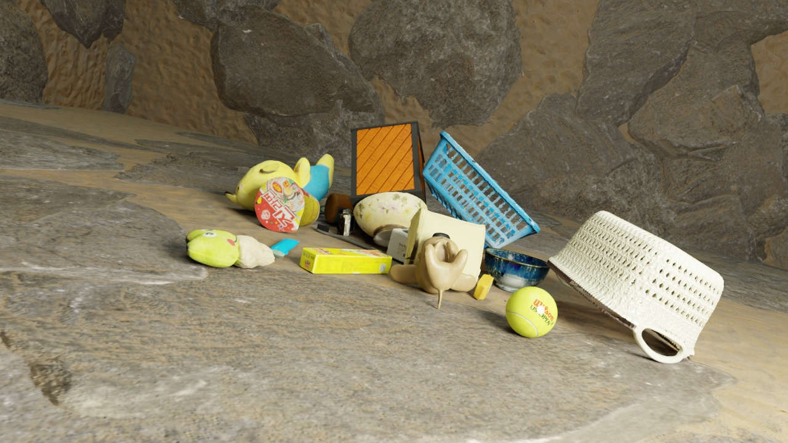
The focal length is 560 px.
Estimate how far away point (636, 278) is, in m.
0.778
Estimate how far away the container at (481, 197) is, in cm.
118.9
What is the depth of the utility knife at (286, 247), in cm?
90.0
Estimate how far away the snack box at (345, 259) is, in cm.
86.5
